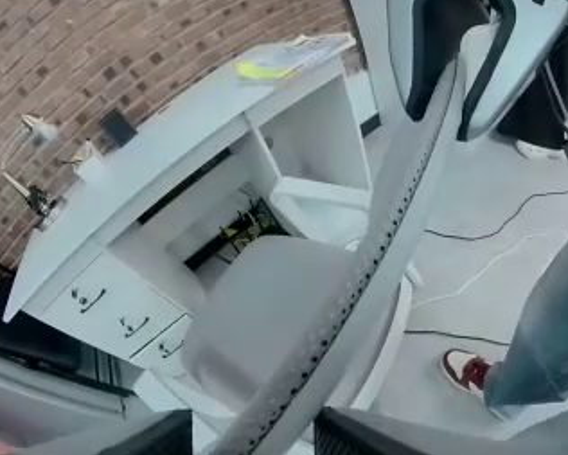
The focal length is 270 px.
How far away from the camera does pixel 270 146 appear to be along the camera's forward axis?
126.3cm

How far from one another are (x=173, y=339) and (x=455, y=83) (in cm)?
104.1

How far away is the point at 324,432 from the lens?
0.295 feet

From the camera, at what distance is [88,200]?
2.314ft

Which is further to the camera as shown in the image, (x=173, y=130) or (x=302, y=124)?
(x=302, y=124)

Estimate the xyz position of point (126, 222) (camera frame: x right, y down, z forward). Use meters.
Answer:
(-0.398, -0.023, 0.627)

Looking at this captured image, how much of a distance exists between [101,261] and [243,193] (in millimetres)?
813

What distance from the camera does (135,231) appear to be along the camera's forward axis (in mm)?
982

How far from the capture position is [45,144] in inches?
32.45

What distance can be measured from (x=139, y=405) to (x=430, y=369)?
4.003ft

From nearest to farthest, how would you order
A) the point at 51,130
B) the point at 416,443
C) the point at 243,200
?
the point at 416,443, the point at 51,130, the point at 243,200

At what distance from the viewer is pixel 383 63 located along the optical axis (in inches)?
52.30

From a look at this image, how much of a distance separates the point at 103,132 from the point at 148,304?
723 millimetres

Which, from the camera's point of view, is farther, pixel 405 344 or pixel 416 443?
pixel 405 344

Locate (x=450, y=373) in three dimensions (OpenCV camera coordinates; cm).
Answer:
(51.4, 41.6, 69.0)

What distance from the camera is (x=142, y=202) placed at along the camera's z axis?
0.618 meters

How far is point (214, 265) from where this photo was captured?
138.3cm

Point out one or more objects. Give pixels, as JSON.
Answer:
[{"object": "thin backrest", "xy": [362, 277]}]
